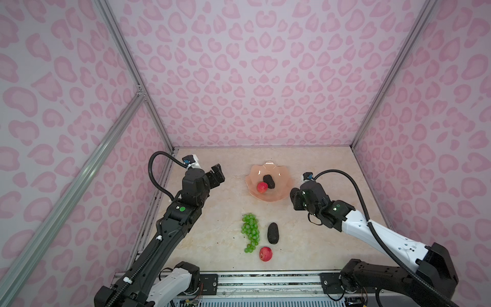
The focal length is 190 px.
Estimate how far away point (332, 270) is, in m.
0.782
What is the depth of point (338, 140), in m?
1.242
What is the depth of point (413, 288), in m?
0.430
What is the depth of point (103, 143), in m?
0.702
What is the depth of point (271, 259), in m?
0.801
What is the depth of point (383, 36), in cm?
79.7
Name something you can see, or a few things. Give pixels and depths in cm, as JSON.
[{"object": "red fake apple", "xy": [266, 254], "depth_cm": 77.7}, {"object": "green fake grape bunch", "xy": [250, 228], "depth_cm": 85.0}, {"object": "aluminium right corner post", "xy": [419, 24], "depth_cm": 73.6}, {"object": "aluminium corner frame post", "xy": [127, 59], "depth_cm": 82.5}]
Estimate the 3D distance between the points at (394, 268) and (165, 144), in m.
1.225
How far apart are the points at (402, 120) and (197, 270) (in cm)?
107.4
